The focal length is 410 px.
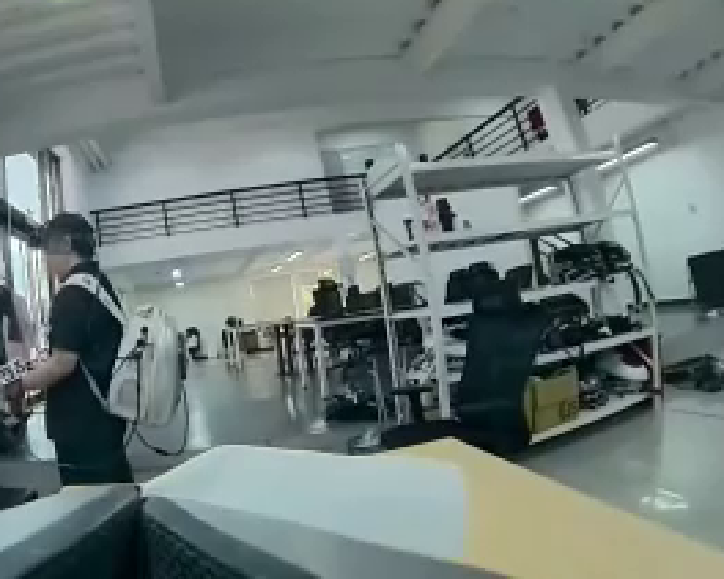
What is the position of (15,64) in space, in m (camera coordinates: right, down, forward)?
(-1.843, -1.396, 1.658)

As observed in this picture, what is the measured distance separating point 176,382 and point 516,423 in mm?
1401

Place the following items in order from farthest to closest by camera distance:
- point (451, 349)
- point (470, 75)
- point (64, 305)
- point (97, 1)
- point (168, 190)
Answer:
point (168, 190)
point (470, 75)
point (451, 349)
point (97, 1)
point (64, 305)

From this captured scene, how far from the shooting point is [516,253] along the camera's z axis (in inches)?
243.32

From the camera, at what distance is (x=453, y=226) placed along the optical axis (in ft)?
8.97

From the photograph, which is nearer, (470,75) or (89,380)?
(89,380)

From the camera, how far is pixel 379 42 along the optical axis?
2878 mm

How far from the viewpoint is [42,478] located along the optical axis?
200.9 centimetres

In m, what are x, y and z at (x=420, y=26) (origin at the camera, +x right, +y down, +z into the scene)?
(0.526, -1.743, 2.793)

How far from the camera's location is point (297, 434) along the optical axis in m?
2.81

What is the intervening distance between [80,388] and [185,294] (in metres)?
4.18

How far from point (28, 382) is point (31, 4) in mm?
1868

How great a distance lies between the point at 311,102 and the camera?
2903 millimetres

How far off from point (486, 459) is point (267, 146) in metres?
4.90

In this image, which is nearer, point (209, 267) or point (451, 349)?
point (451, 349)

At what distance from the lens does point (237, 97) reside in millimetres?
2642

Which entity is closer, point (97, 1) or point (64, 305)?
point (64, 305)

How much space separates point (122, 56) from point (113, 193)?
281.7 cm

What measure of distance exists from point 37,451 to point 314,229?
4.02m

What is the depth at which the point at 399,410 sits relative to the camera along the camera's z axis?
9.546 feet

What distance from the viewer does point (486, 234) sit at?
2760 millimetres

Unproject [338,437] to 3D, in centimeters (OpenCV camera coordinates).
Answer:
(-10.6, 93.6, 269.5)

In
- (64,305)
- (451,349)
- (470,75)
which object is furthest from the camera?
(470,75)
